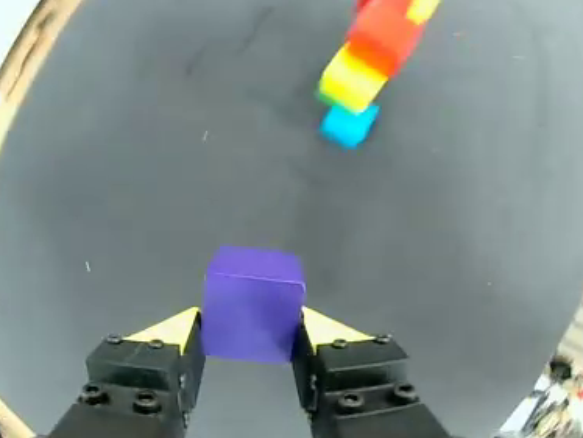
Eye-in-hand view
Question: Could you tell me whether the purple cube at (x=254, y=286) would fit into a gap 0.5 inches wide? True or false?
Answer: False

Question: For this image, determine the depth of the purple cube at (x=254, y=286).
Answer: About 3.8 inches

